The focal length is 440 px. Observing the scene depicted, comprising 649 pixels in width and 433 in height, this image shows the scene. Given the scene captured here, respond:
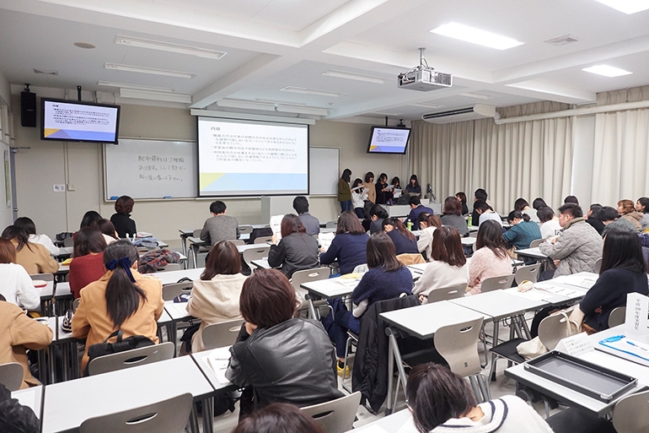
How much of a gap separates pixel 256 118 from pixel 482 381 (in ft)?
24.2

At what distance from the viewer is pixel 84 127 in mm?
7129

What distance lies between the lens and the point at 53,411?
62.5 inches

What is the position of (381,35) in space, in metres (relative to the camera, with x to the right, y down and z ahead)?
(0.60, -1.91, 4.66)

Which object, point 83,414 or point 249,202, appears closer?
point 83,414

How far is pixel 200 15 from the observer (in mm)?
4012

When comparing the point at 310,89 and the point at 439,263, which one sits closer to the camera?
the point at 439,263

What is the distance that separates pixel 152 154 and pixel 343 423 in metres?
7.70

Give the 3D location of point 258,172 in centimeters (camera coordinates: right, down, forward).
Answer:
(-137, -91, 915)

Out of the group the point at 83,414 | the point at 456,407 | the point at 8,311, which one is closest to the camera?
the point at 456,407

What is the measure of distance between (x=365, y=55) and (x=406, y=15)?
3.22 feet

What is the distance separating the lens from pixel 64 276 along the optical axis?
4.31m

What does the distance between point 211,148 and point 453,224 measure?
193 inches

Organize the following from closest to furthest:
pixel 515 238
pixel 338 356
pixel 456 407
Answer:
pixel 456 407 → pixel 338 356 → pixel 515 238

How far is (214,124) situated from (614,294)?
757 cm

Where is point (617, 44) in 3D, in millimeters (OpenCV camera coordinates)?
(3253, -1910, 4895)

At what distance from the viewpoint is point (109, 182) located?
796cm

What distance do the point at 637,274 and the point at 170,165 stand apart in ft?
25.3

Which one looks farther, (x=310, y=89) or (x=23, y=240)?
(x=310, y=89)

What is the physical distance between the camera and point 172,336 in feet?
9.80

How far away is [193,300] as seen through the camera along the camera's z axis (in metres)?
2.69

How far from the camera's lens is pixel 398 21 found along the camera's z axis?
4.22 meters

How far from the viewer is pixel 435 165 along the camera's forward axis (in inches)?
428
